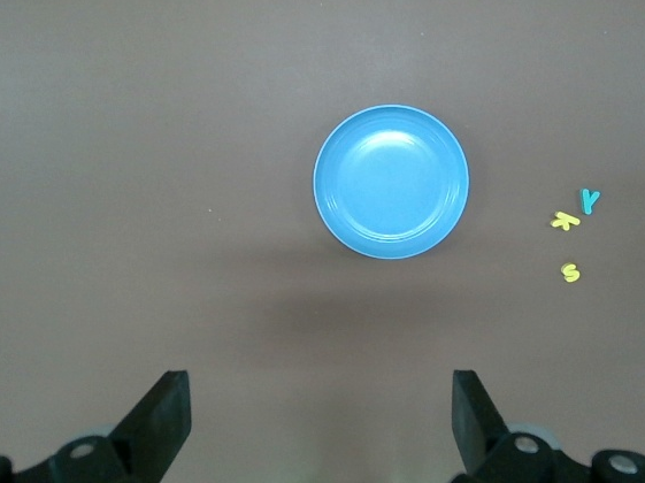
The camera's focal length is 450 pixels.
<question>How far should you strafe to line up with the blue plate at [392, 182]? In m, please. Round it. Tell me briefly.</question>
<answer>About 0.06 m to the right.</answer>
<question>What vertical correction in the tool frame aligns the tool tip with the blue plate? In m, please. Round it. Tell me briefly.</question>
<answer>Roughly 0.06 m up.</answer>
